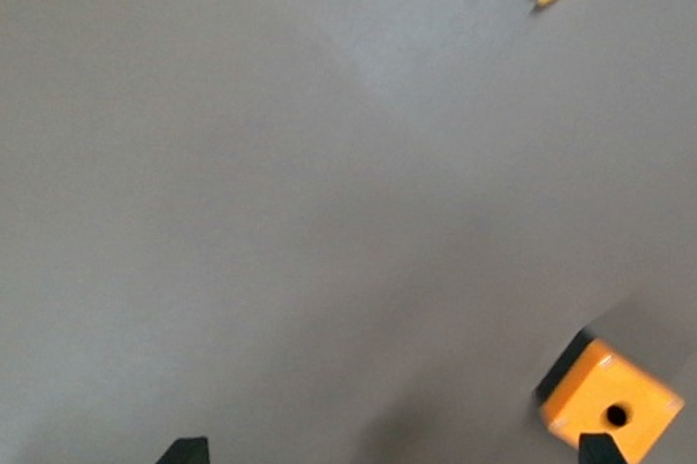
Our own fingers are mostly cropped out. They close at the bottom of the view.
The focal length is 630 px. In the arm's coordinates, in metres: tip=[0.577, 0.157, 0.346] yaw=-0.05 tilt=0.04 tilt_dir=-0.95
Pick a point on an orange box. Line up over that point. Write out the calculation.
Orange box: pixel (595, 390)
Going straight down, the gripper lands at: (406, 228)
Gap right in the image ~ 0.143 m
Gap up in the image ~ -0.117 m
Image right, in the arm's axes = (cos(yaw), sin(yaw)) = (cos(-0.05), sin(-0.05)) = (0.999, -0.050)
Image up, in the arm's axes = (-sin(yaw), cos(yaw)) = (0.050, 0.999)
Move = gap right * image right + gap up * image up = 0.143 * (0.999, -0.050) + (-0.117) * (0.050, 0.999) = (0.137, -0.124) m
New position = tip + move = (0.577, 0.157) + (0.137, -0.124) = (0.714, 0.033) m
Distance to move = sqrt(0.137**2 + (-0.124)**2) = 0.185 m
Lined up already (within 0.02 m)? 0.185 >= 0.02, so no
